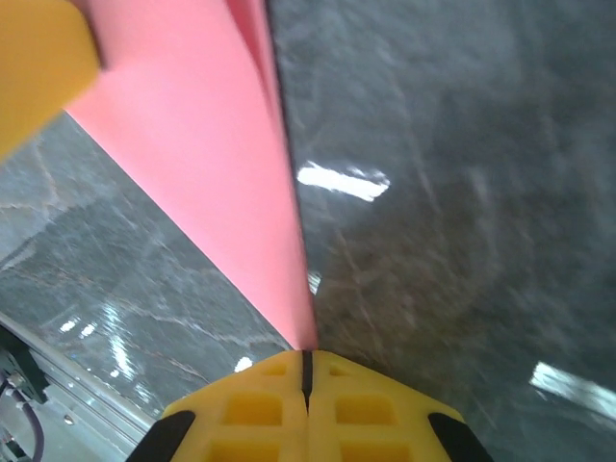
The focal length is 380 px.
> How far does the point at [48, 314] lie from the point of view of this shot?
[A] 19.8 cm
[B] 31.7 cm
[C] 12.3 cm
A
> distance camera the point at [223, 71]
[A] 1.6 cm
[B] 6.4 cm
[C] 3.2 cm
B
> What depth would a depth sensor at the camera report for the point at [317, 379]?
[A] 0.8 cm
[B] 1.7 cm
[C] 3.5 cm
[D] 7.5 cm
D
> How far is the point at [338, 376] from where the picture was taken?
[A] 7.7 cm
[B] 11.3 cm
A
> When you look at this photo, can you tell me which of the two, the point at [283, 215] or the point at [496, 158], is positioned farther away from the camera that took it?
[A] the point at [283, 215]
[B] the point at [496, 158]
A
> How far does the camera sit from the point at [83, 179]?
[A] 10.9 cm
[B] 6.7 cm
A
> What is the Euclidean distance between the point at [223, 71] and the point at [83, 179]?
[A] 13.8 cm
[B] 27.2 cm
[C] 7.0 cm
C
